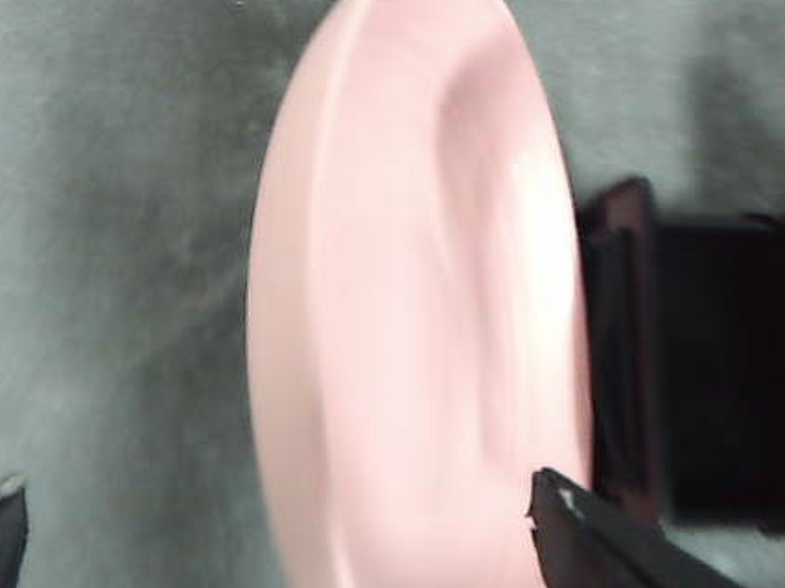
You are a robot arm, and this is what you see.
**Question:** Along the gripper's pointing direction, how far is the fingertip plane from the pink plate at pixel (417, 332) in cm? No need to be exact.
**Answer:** 13 cm

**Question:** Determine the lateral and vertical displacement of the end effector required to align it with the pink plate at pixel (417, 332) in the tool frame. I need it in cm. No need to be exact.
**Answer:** right 4 cm, down 3 cm

